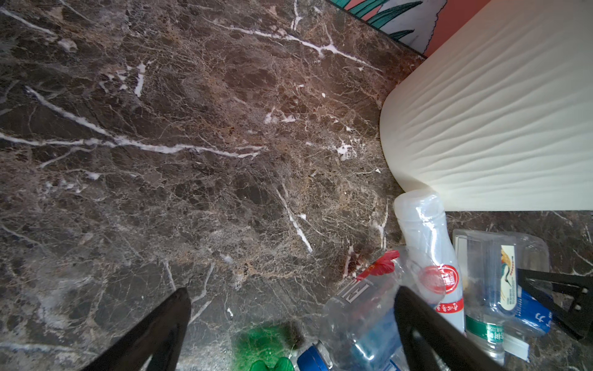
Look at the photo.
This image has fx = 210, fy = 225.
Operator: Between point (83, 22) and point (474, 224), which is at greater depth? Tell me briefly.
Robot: Point (474, 224) lies farther out.
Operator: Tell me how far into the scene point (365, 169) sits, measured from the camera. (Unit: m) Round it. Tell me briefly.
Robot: Maybe 0.31 metres.
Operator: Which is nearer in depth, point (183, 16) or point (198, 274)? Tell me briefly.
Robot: Looks like point (198, 274).
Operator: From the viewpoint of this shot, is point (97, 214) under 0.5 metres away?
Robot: Yes.
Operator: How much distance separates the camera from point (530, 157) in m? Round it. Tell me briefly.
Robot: Estimated at 0.18 metres.
